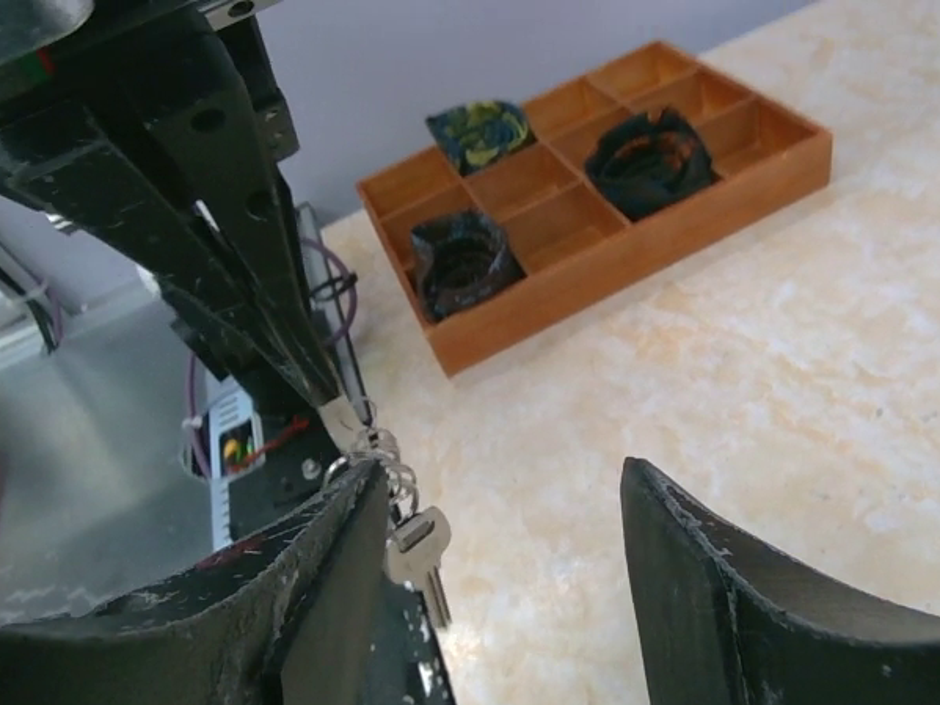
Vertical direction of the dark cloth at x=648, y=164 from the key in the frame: up
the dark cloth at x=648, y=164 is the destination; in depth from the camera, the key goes farther
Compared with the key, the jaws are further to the right in the image.
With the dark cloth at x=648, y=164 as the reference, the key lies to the left in the picture.
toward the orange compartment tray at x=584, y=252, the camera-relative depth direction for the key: farther
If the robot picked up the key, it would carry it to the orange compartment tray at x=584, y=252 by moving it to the right in the frame.
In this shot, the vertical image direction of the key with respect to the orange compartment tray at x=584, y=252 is down.
